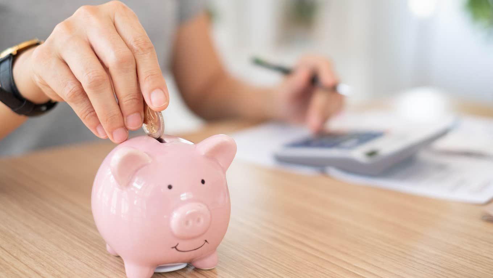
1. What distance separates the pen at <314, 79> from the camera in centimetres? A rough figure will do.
84 centimeters
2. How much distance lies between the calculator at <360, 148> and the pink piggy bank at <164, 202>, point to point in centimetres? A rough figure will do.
26 centimeters
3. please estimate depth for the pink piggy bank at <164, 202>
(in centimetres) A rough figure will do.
49 centimeters
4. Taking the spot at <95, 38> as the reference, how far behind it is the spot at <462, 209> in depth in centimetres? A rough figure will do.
8 centimeters
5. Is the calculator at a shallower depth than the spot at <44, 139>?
yes
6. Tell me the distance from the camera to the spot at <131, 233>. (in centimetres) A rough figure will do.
49 centimeters
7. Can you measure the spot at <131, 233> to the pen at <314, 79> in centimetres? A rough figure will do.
40 centimeters
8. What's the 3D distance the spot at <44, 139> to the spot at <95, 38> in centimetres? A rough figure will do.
36 centimeters
